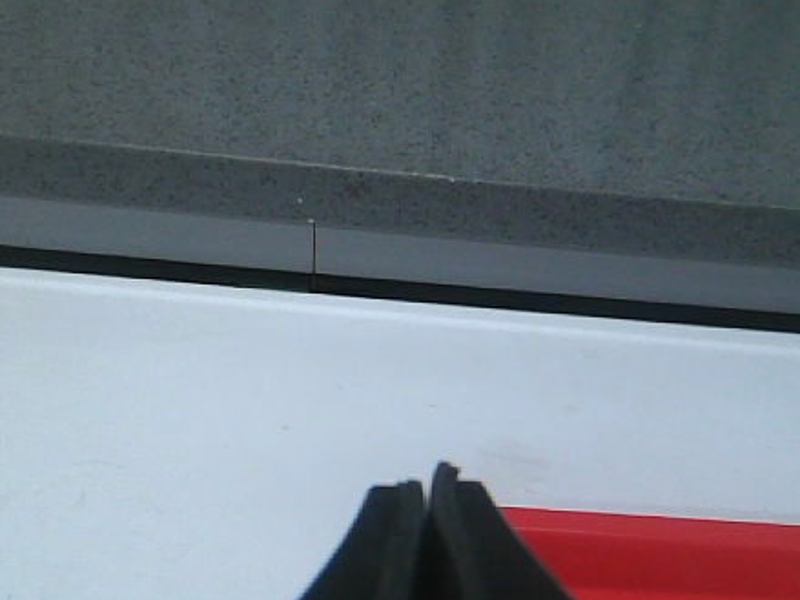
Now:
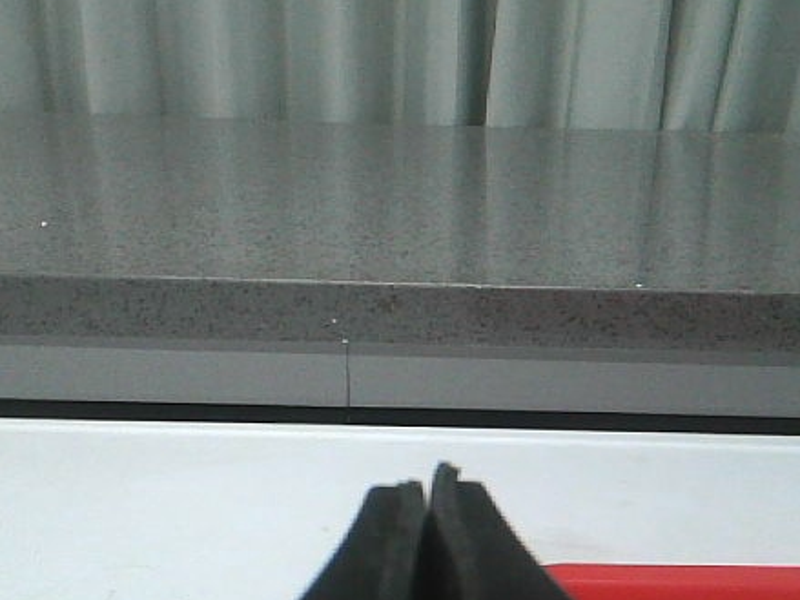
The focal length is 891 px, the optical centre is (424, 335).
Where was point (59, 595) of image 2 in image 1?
[33, 494]
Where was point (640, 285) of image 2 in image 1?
[618, 184]
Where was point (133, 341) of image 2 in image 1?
[91, 204]
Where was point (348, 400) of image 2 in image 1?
[312, 268]
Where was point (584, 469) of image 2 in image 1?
[537, 363]
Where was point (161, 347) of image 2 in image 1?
[120, 210]
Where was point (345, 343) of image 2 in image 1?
[310, 222]
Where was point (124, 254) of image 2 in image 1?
[76, 102]
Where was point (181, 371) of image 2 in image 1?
[142, 233]
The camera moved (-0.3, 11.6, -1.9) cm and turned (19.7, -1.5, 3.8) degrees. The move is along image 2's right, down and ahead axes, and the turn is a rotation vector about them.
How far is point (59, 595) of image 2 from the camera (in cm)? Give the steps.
Same point in image 1: (33, 494)
Lens distortion: small
Without the rotation = (33, 494) rotated by (-19.7, 1.5, -3.8) degrees = (32, 871)
Disparity in y = 871 − 595 = 276 px
Pixels from centre = 871 − 335 = 536 px
Depth = (focal length × move down − pixels from centre × move ahead) ÷ disparity = (891 × 11.6 − 536 × (-1.9)) ÷ 276 = (10335.6 − (-1018.4)) ÷ 276 = 11354 ÷ 276 = 41.1 cm
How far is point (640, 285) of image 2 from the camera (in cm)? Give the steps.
Same point in image 1: (618, 184)
Lens distortion: small
Without the rotation = (618, 184) rotated by (-19.7, 1.5, -3.8) degrees = (642, 480)
Disparity in y = 480 − 285 = 195 px
Pixels from centre = 480 − 335 = 145 px
Depth = (focal length × move down − pixels from centre × move ahead) ÷ disparity = (891 × 11.6 − 145 × (-1.9)) ÷ 195 = (10335.6 − (-275.5)) ÷ 195 = 10611.1 ÷ 195 = 54.4 cm
